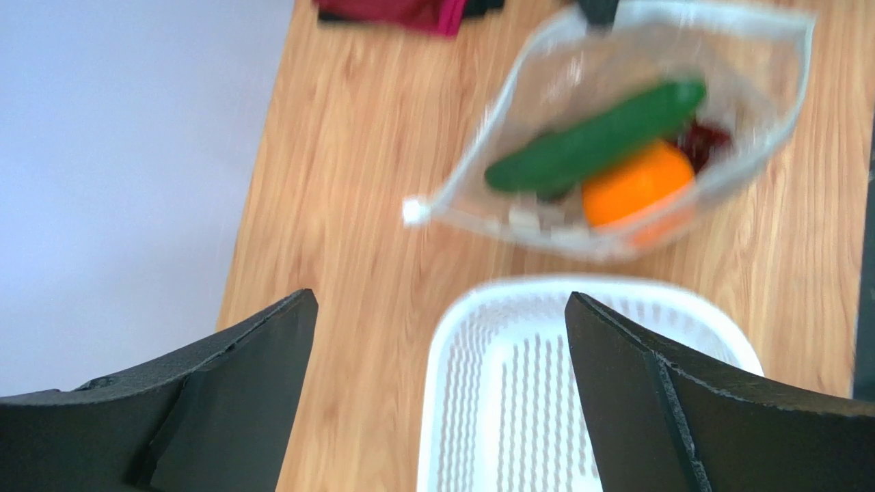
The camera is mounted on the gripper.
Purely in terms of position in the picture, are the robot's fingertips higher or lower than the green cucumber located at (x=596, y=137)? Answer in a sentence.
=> In the picture, the robot's fingertips appear lower than the green cucumber located at (x=596, y=137).
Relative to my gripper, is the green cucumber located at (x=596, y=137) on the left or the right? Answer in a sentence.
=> For alignment with the green cucumber located at (x=596, y=137), the direction of travel is right.
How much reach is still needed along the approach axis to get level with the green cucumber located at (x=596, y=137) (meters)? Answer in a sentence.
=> Projected onto the approach axis, the distance from the fingertips to the green cucumber located at (x=596, y=137) comes to 0.159 m.
